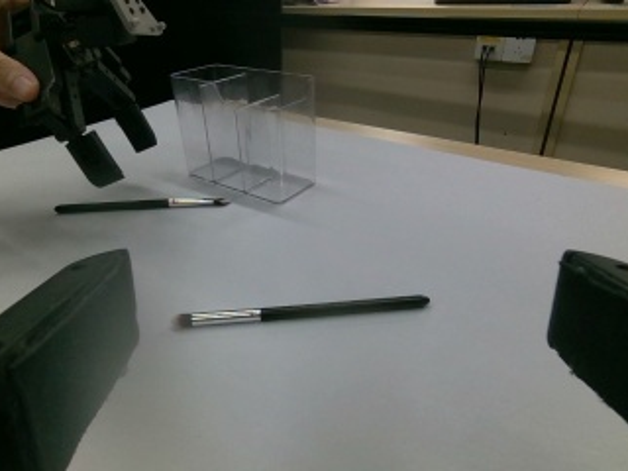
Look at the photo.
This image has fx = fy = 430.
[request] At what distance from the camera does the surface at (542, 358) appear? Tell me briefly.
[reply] I'd estimate 0.223 metres.
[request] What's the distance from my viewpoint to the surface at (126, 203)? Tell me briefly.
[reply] It's about 0.377 metres away.
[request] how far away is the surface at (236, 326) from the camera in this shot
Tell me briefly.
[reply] Its depth is about 0.249 metres.
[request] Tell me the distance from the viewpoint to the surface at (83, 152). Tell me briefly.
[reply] I'd estimate 0.302 metres.
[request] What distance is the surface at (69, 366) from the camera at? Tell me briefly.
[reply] That's 0.064 metres.
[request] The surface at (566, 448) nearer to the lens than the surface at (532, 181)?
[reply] yes
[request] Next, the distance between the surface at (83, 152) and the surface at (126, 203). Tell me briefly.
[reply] That's roughly 0.081 metres.
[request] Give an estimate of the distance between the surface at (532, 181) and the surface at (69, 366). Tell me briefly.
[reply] It's about 0.425 metres.
